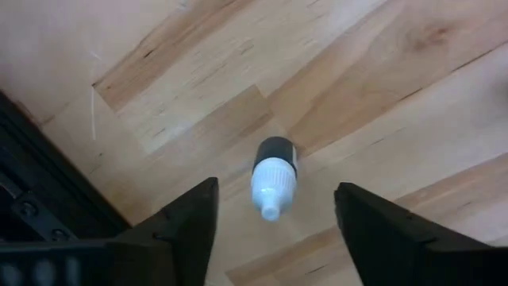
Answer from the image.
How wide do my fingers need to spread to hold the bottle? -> ~1.7cm
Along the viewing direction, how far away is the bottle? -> ~9.7cm
